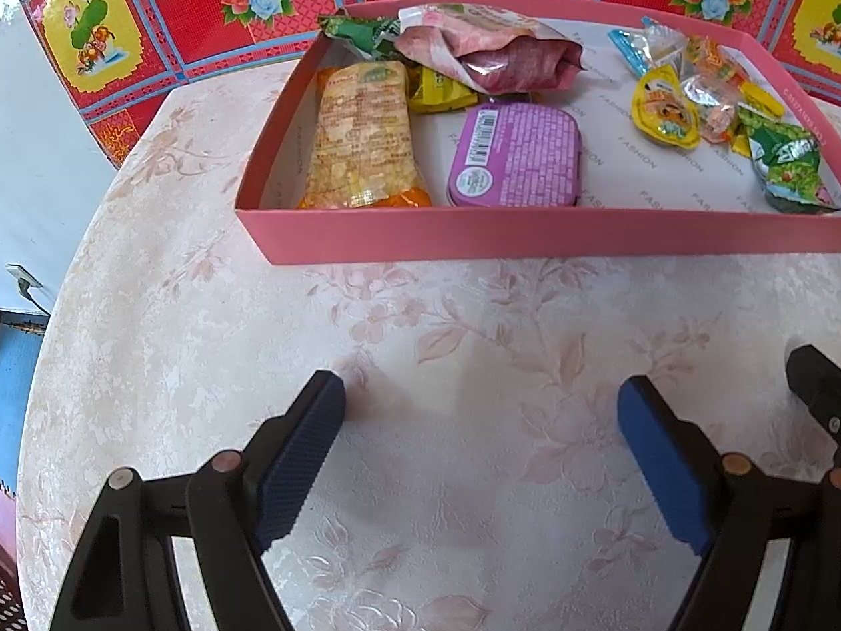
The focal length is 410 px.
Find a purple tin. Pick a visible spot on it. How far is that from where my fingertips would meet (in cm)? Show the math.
Where the fingertips would meet: pixel (478, 374), depth ≈ 13.1 cm
Purple tin: pixel (520, 151), depth ≈ 14.5 cm
Ahead = object depth − fingertip depth = 14.5 − 13.1 = 1.4 cm
Right of the fingertips ≈ 1.5 cm
Down from the fingertips ≈ -7.8 cm
Distance = √(ahead² + right² + down²) = √(1.4² + 1.5² + (-7.8)²) = 8.1 cm
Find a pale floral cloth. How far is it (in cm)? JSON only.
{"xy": [479, 528], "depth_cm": 9.8}
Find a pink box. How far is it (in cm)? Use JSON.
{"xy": [294, 236], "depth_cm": 12.7}
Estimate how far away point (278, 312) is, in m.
0.133
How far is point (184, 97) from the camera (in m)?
0.211
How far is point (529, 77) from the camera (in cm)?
15.6
